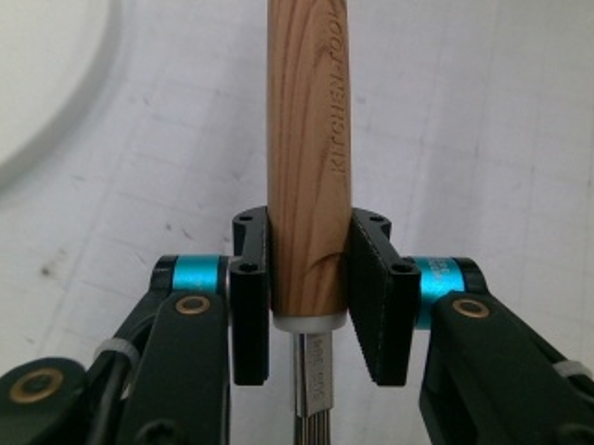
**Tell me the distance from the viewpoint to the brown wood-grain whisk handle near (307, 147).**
3.3 inches

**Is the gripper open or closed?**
It is closed around the handle of a tool, with a finger on each side.

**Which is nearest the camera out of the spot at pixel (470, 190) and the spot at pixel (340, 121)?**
the spot at pixel (340, 121)

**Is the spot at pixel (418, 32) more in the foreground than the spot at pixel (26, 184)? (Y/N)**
N

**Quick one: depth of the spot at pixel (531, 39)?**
7.9 inches

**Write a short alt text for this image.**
Black gripper holding a kitchen tool with a wood-grain handle over a white surface.

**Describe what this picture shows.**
A black robotic gripper with blue metallic parts holds a kitchen tool by its brown wood-grain handle above a white surface, with part of a white rounded object at the upper left.

